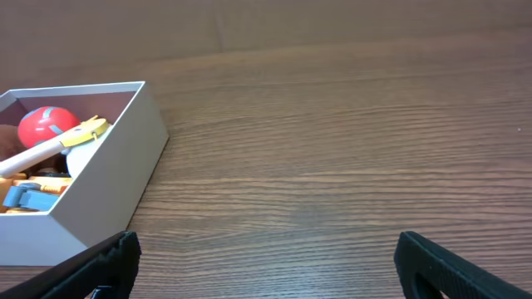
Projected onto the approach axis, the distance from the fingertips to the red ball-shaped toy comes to twenty-one centimetres.
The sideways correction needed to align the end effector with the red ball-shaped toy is twenty-four centimetres to the left.
